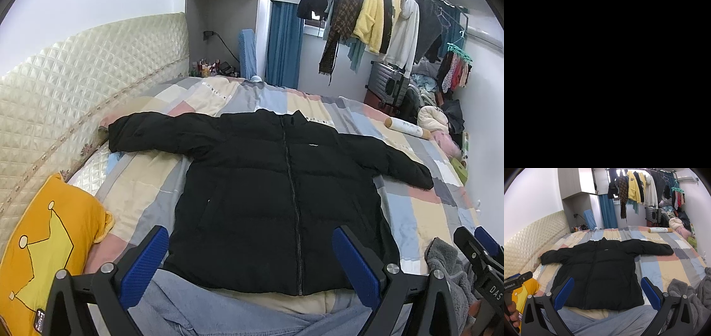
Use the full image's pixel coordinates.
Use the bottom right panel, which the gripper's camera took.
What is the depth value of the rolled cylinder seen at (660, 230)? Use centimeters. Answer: 85.7
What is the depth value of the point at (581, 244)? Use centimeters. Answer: 76.7
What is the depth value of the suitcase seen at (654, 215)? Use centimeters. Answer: 156.2
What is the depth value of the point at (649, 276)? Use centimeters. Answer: 42.5
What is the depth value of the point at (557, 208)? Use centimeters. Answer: 110.3
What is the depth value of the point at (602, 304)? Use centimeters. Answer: 30.1
